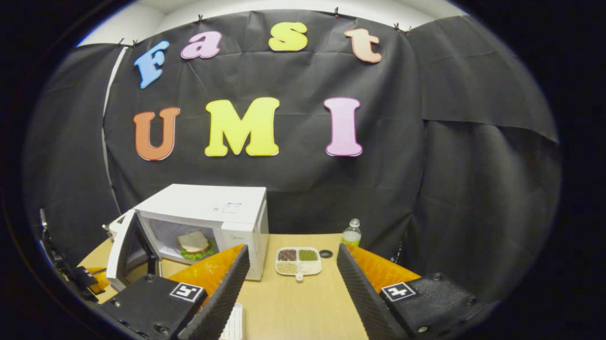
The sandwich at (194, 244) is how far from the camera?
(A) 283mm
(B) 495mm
(B)
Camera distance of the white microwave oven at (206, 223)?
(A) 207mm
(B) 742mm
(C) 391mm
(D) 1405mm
(C)
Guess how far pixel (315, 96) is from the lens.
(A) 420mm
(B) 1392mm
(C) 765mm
(C)
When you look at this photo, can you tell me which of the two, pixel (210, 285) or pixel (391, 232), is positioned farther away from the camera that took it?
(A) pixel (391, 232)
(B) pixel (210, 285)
(A)
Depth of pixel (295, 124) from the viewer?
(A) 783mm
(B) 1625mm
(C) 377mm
(A)
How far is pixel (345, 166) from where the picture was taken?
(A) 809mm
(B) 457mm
(A)
